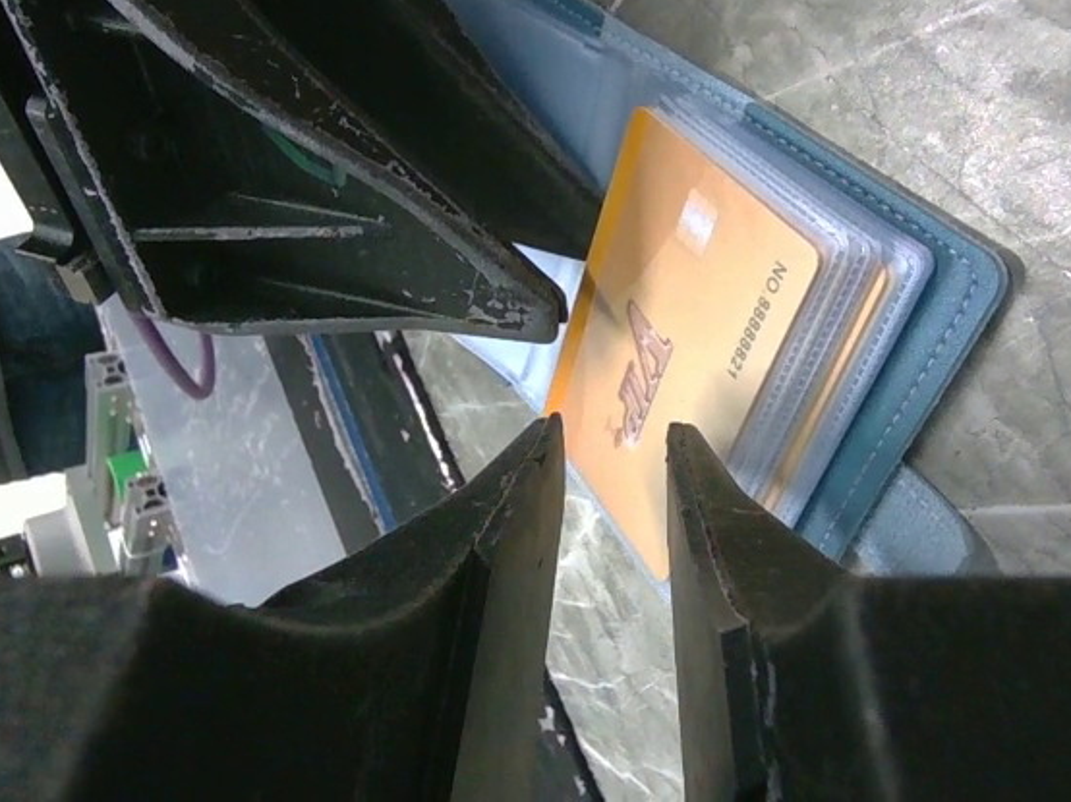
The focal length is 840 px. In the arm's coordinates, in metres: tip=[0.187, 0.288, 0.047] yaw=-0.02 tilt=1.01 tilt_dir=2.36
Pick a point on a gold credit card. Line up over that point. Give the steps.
Gold credit card: at (698, 271)
Going straight down, the gripper lands at: (694, 414)
Gap right in the picture ~ -0.001 m
Gap up in the picture ~ 0.028 m
Picture right, in the arm's axes = (cos(yaw), sin(yaw)) = (cos(-0.02), sin(-0.02)) = (1.000, -0.020)
Picture up, in the arm's axes = (-sin(yaw), cos(yaw)) = (0.020, 1.000)
Move = gap right * picture right + gap up * picture up = -0.001 * (1.000, -0.020) + 0.028 * (0.020, 1.000) = (0.000, 0.028) m
Target = tip + move = (0.187, 0.288) + (0.000, 0.028) = (0.187, 0.316) m
Length of the move = sqrt(0.000**2 + 0.028**2) = 0.028 m
Lined up to begin with (within 0.02 m)? 0.028 >= 0.02, so no
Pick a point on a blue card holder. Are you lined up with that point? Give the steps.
Blue card holder: at (578, 66)
Going straight down, the gripper lands at: (694, 414)
Gap right in the picture ~ -0.046 m
Gap up in the picture ~ 0.067 m
Picture right, in the arm's axes = (cos(yaw), sin(yaw)) = (cos(-0.02), sin(-0.02)) = (1.000, -0.020)
Picture up, in the arm's axes = (-sin(yaw), cos(yaw)) = (0.020, 1.000)
Move = gap right * picture right + gap up * picture up = -0.046 * (1.000, -0.020) + 0.067 * (0.020, 1.000) = (-0.045, 0.068) m
Target = tip + move = (0.187, 0.288) + (-0.045, 0.068) = (0.142, 0.356) m
Length of the move = sqrt((-0.045)**2 + 0.068**2) = 0.082 m
Lined up (within 0.02 m)? 0.082 >= 0.02, so no
